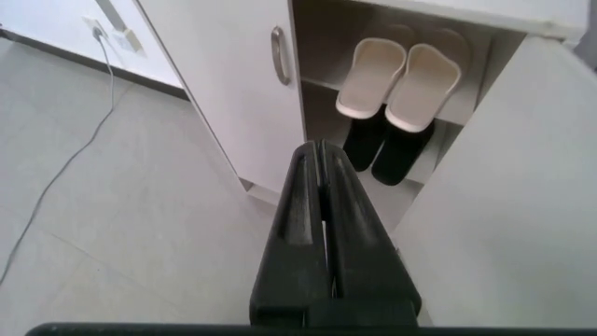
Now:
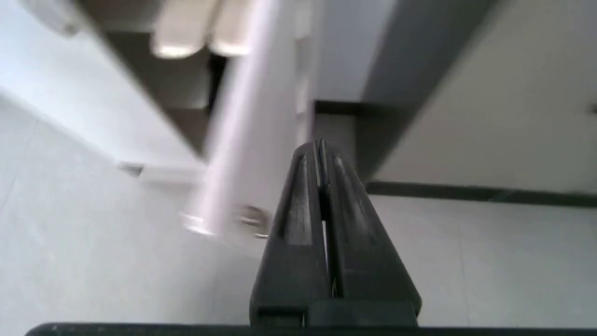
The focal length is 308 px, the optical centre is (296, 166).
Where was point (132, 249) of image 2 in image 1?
[225, 253]
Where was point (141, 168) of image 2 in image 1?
[252, 184]
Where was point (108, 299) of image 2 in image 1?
[192, 289]
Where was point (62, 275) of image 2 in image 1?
[165, 254]
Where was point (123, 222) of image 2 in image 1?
[224, 227]
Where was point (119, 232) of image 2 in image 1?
[219, 234]
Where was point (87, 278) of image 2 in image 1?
[182, 264]
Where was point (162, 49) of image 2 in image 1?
[342, 108]
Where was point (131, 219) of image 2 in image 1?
[231, 226]
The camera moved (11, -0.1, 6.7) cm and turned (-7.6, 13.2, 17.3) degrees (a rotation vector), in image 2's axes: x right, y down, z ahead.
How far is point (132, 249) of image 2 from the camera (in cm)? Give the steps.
In image 1: (225, 253)
Lens distortion: small
Without the rotation = (225, 253) rotated by (7.6, -13.2, -17.3) degrees = (175, 244)
Disparity in x = 175 - 132 = 43 px
Pixels from centre = 175 - 296 = -121 px
Depth = (focal length * move right - pixels from centre * move ahead) / disparity = (308 * 11 - (-121) * 6.7) / 43 = (3388 - (-810.7)) / 43 = 4198.7 / 43 = 97.6 cm
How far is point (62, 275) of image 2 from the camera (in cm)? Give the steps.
In image 1: (165, 254)
Lens distortion: small
Without the rotation = (165, 254) rotated by (7.6, -13.2, -17.3) degrees = (110, 268)
Disparity in x = 110 - 62 = 48 px
Pixels from centre = 110 - 296 = -186 px
Depth = (focal length * move right - pixels from centre * move ahead) / disparity = (308 * 11 - (-186) * 6.7) / 48 = (3388 - (-1246.2)) / 48 = 4634.2 / 48 = 96.5 cm
